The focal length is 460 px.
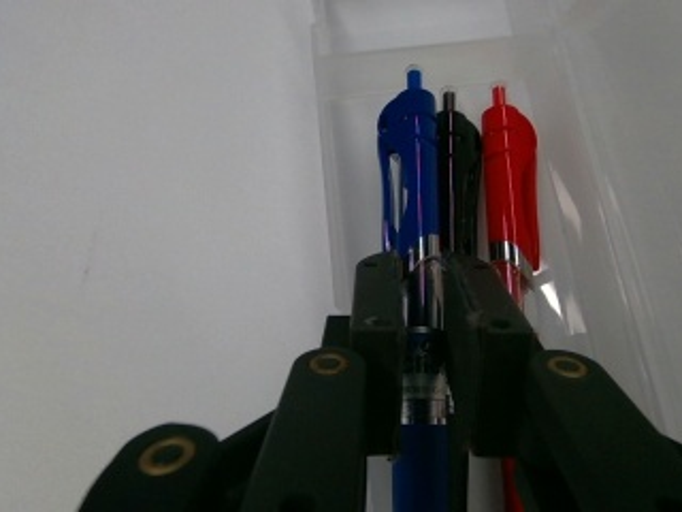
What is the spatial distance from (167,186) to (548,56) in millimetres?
133

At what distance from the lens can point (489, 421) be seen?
70 millimetres

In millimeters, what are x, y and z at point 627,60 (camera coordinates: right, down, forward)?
(98, -66, 150)

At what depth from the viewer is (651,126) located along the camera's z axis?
14.2 cm

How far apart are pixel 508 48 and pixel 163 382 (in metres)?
0.15

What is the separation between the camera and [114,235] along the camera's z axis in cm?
14.8

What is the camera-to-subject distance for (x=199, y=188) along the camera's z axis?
0.15 metres

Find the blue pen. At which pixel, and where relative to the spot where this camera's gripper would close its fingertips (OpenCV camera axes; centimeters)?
(410, 161), offset (0.0, -2.9, -0.1)

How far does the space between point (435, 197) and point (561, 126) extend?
6.6 cm

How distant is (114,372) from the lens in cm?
13.6

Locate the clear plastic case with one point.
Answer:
(574,201)

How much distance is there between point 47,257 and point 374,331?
0.399 ft

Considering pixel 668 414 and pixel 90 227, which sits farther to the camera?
pixel 90 227

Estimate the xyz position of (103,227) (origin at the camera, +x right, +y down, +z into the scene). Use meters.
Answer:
(-0.073, -0.009, 0.149)

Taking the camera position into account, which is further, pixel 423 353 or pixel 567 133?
pixel 567 133

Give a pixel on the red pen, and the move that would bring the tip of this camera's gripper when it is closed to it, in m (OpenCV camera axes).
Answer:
[508,169], offset (0.032, -0.032, 0.020)

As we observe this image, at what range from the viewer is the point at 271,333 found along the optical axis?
0.14 m

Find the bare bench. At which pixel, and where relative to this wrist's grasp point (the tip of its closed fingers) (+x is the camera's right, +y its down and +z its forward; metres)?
(116, 214), offset (-0.087, -0.019, 0.038)

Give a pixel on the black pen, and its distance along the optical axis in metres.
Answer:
(461, 146), 0.120 metres

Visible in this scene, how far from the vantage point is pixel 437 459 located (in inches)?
3.32

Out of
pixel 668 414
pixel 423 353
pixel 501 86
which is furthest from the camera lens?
pixel 501 86

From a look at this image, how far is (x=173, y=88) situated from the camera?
16.2 centimetres
